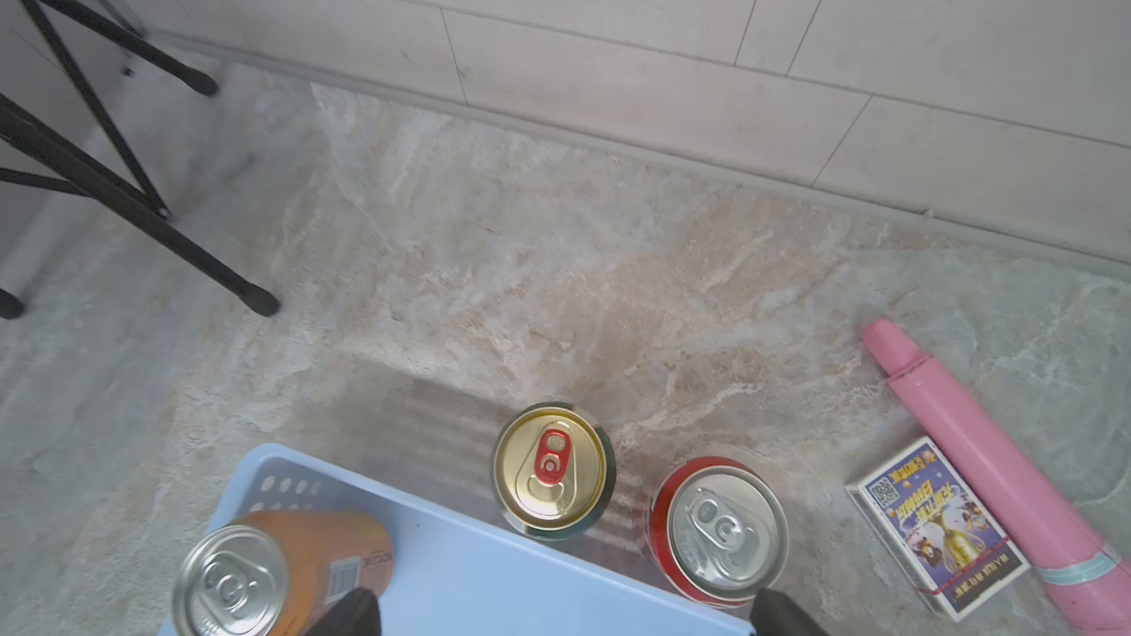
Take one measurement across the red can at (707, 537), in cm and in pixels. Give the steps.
Real size ≈ 6.2 cm
Edges: (664, 573), (769, 488)
Size in pixels = √((769 - 664)² + (573 - 488)²) = 135 px
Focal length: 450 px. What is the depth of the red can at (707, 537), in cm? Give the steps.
Depth = focal length × real size / size in pixels = 450 × 6.2 / 135 = 20.7 cm
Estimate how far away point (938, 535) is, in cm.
28.2
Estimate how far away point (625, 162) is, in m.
0.403
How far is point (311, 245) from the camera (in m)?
0.402
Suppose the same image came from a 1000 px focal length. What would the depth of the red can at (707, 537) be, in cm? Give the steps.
Depth = focal length × real size / size in pixels = 1000 × 6.2 / 135 = 45.9 cm
